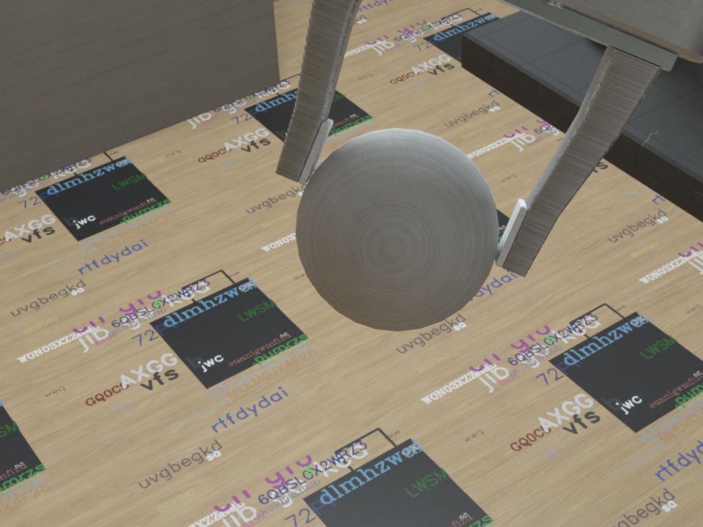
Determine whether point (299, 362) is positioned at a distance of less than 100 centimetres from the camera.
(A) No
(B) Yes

A

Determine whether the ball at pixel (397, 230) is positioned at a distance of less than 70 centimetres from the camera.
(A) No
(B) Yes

B

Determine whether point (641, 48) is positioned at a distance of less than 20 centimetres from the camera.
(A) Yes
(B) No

B

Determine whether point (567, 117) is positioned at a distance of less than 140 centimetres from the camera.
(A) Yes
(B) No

A

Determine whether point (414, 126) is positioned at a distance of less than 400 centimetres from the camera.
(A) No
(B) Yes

B

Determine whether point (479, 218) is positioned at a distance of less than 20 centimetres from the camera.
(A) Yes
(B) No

B

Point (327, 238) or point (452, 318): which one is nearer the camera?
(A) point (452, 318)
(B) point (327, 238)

B

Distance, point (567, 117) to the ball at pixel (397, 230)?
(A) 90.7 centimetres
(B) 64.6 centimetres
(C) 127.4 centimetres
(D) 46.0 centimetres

D

